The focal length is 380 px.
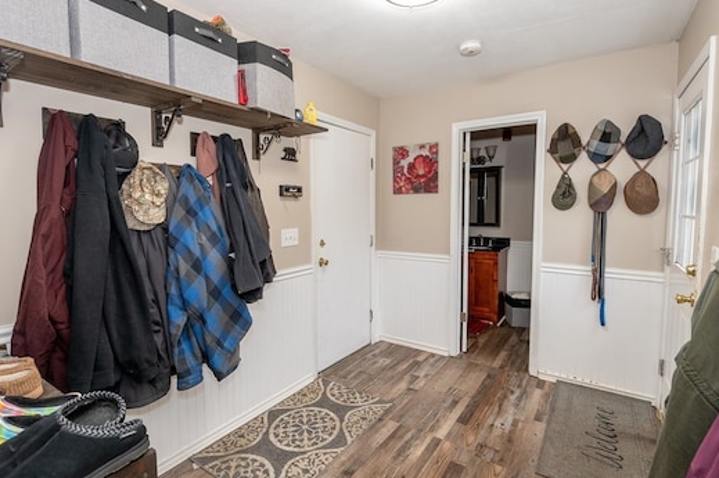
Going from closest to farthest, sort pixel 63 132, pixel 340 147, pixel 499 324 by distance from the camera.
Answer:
pixel 63 132, pixel 340 147, pixel 499 324

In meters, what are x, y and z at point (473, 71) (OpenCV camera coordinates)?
(0.84, -1.25, 2.82)

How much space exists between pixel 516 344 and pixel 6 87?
3873 mm

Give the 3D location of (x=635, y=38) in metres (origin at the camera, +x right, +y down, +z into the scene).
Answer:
(1.66, -1.21, 2.30)

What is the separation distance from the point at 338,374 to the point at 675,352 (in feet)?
6.93

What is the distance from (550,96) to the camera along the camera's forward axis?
275 cm

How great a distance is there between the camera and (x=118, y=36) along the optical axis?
134cm

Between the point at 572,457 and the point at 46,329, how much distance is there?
96.1 inches

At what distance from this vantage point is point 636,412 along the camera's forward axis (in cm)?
245

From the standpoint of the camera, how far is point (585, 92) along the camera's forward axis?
263cm

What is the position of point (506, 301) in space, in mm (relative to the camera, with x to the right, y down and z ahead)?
(1600, 677, 4209)

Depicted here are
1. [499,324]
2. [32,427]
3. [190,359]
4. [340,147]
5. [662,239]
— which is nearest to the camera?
[32,427]

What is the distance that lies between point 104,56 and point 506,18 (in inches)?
76.2

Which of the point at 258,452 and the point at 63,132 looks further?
the point at 258,452

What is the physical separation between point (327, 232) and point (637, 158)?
2.14m

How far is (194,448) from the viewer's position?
2016 mm

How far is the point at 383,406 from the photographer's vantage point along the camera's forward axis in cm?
251

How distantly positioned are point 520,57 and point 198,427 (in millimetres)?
3023

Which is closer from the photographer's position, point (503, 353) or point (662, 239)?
point (662, 239)

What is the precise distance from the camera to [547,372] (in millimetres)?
2906

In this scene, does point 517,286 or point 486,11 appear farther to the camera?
point 517,286

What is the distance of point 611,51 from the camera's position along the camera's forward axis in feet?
8.21

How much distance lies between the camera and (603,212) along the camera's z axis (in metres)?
2.60
